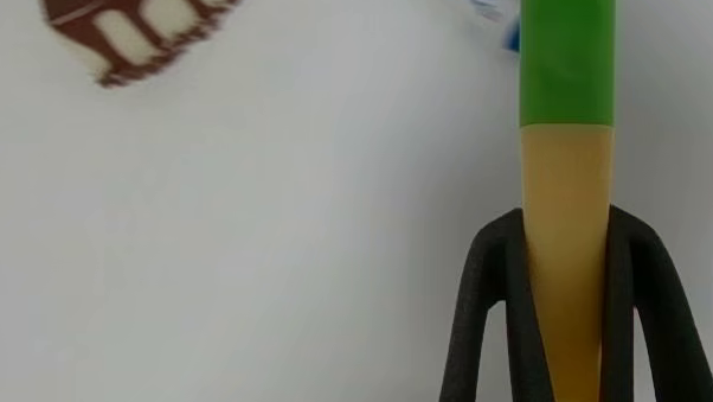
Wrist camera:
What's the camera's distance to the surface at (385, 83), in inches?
12.6 in

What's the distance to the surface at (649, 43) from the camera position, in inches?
12.2 in

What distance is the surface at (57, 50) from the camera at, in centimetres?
34.2 cm

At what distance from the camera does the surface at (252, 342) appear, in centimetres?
29.4 cm

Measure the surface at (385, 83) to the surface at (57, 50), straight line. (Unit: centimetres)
13.3 cm

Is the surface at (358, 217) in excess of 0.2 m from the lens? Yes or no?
yes

